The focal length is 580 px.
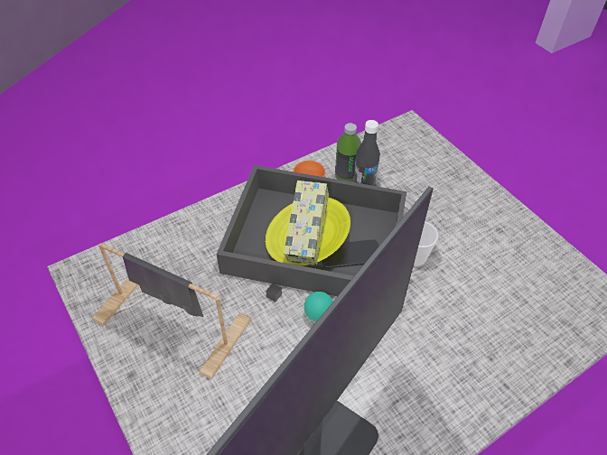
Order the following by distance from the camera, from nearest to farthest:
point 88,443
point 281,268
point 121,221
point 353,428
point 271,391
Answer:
point 271,391
point 353,428
point 281,268
point 88,443
point 121,221

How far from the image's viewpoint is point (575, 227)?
2.665 meters

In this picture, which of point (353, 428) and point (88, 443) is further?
point (88, 443)

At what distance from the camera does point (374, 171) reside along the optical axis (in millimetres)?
1456

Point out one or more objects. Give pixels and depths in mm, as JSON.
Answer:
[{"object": "box", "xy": [306, 223], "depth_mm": 1291}, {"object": "phone", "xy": [350, 254], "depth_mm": 1394}, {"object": "ball", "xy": [316, 305], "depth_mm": 1239}, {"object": "bottle", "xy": [368, 156], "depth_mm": 1416}]

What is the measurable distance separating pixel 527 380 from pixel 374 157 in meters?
0.621

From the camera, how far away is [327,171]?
1.593m

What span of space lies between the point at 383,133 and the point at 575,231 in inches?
56.66

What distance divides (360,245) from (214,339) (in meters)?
0.420

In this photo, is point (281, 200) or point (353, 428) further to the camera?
point (281, 200)

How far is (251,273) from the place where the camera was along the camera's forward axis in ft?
4.385

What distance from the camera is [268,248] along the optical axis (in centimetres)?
139.9

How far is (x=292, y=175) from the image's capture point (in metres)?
1.479

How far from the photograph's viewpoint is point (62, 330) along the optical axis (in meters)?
2.302

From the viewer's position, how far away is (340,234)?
4.494 ft

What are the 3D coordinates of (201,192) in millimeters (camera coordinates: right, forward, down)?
(-488, 2790, -167)

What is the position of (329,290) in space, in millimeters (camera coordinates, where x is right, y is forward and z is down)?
(59, 1317, 144)

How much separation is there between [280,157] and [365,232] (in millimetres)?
1575
